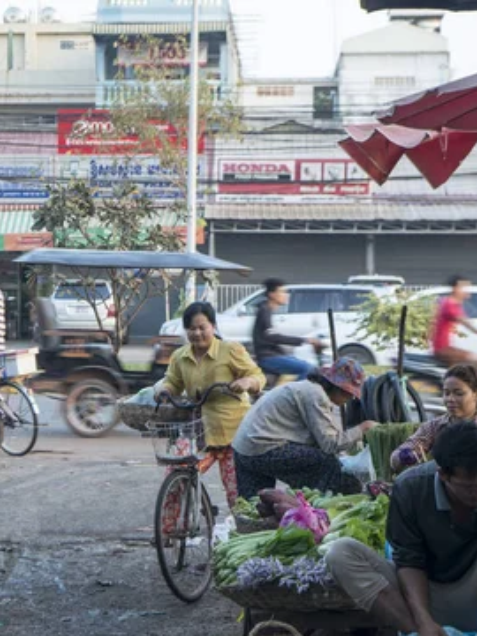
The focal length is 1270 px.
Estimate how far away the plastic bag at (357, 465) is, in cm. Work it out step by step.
Edges: (360, 450), (369, 483)
Real span ≈ 21.9 cm
Apparent span = √((369 − 360)² + (483 − 450)²) = 34 px
Depth = focal length × real span ÷ apparent span = 1270 × 21.9 ÷ 34 = 818.0 cm
